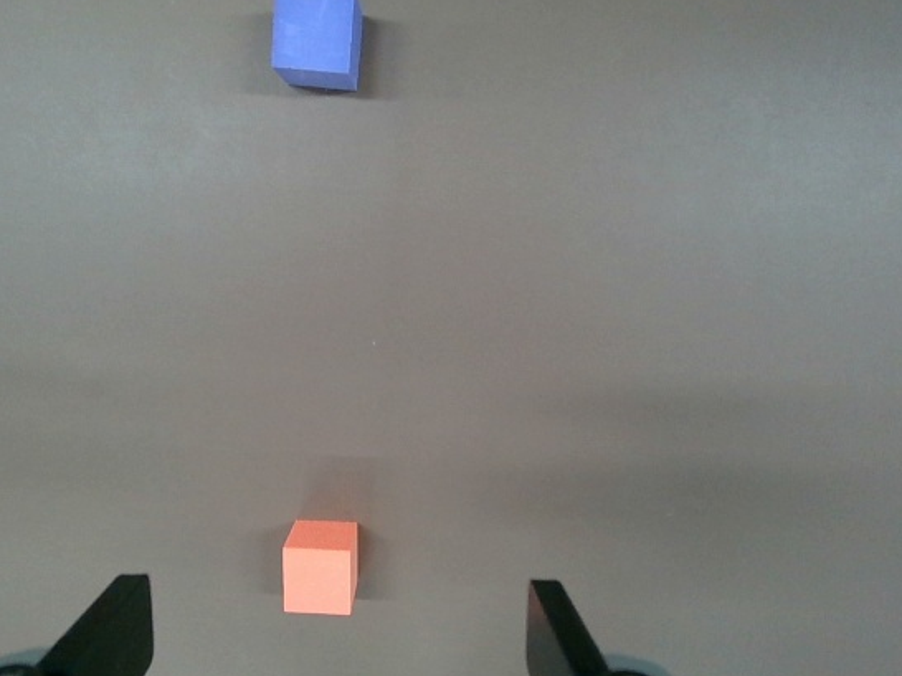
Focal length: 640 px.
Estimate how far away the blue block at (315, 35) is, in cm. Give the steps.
Actual span ≈ 6.6 cm
Endpoints: (273, 32), (361, 40)
Span in the image = sqrt((361 - 273)^2 + (40 - 32)^2) = 88 px
Distance = focal length * actual span / span in the image = 640 * 6.6 / 88 = 48.0 cm
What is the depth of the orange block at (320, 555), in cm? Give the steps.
Actual span ≈ 8.2 cm
Endpoints: (320, 521), (320, 614)
Span in the image = 614 - 521 = 93 px
Distance = focal length * actual span / span in the image = 640 * 8.2 / 93 = 56.4 cm
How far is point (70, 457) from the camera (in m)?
0.614
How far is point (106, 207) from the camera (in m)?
0.565
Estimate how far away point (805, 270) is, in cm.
54.8
